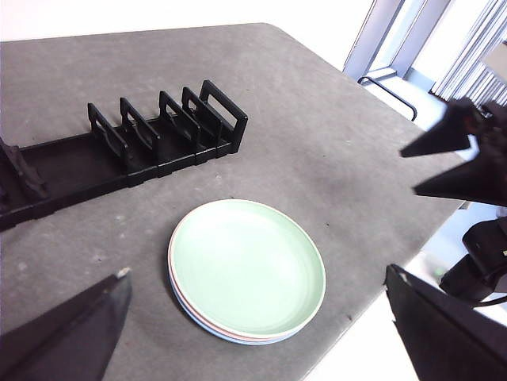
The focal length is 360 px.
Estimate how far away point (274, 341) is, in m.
0.42
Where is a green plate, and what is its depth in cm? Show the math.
Position in the image: (246, 266)
Endpoints: (177, 226), (317, 310)
Size in pixels = √((317 − 177)² + (310 − 226)²) = 163 px
Real size ≈ 20.7 cm
Depth = focal length × real size ÷ size in pixels = 360 × 20.7 ÷ 163 = 45.7 cm
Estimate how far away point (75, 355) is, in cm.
9.2
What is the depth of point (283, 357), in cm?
42.5
